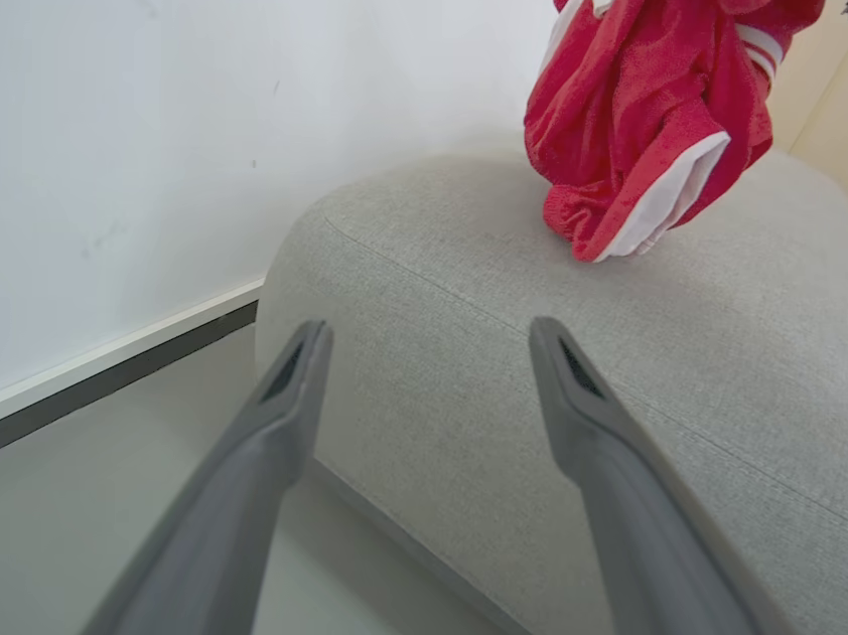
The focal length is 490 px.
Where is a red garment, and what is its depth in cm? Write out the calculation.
Position in the image: (654, 80)
Edges: (565, 33), (765, 108)
Span in pixels = √((765 - 565)² + (108 - 33)²) = 214 px
Physical span ≈ 13.1 cm
Distance = focal length · physical span / span in pixels = 490 · 13.1 / 214 = 30.0 cm
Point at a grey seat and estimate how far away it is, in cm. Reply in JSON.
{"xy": [738, 329], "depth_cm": 34.1}
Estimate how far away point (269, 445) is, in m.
0.077
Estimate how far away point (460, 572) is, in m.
0.402
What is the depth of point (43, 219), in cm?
44.7
